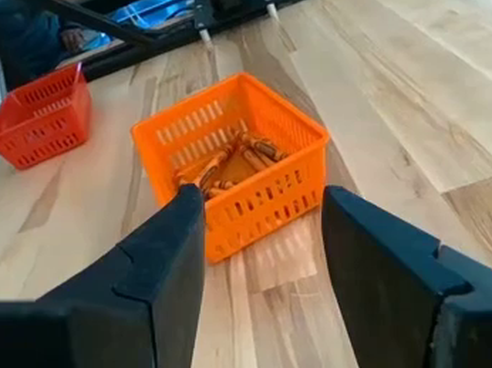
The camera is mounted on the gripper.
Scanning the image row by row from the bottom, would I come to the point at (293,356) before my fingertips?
yes
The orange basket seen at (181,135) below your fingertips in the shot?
no
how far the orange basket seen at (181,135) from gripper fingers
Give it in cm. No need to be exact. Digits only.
30
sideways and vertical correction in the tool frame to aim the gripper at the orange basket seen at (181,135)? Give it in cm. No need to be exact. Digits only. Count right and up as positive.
(-5, -9)
